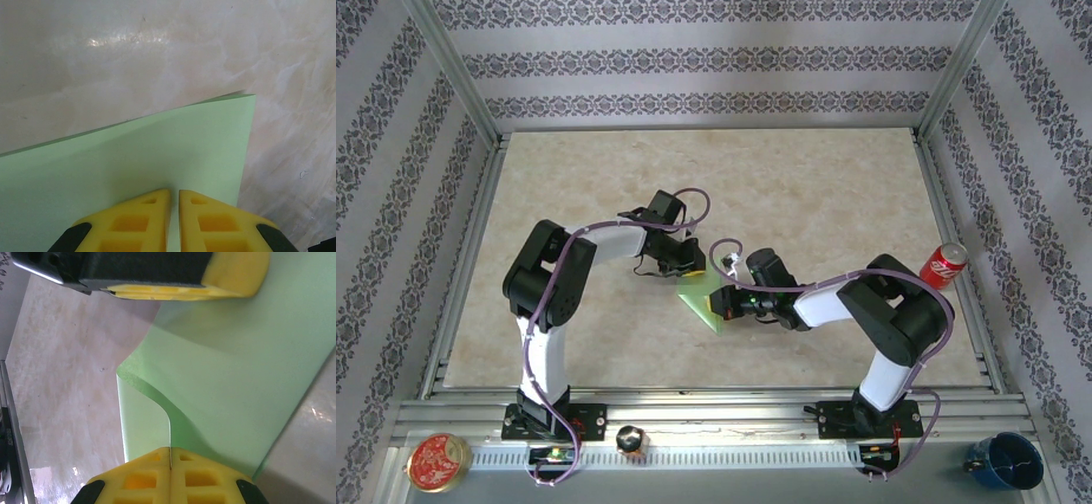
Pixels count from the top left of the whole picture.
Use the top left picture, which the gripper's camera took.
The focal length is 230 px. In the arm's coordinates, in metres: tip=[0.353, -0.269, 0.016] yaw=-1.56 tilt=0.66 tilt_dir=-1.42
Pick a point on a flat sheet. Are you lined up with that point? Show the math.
Flat sheet: at (164, 150)
Spot straight below the gripper: (171, 199)
Gap right in the image ≈ -0.004 m
Gap up in the image ≈ 0.025 m
Image right, in the arm's axes = (cos(yaw), sin(yaw)) = (cos(-1.56), sin(-1.56)) = (0.011, -1.000)
Image up, in the arm's axes = (-sin(yaw), cos(yaw)) = (1.000, 0.011)
Move = gap right × image right + gap up × image up = -0.004 × (0.011, -1.000) + 0.025 × (1.000, 0.011) = (0.025, 0.004) m
Target = tip + move = (0.353, -0.269) + (0.025, 0.004) = (0.378, -0.265) m
Distance to move = √(0.025² + 0.004²) = 0.025 m
Lined up (within 0.02 m)? 0.025 ≥ 0.02, so no
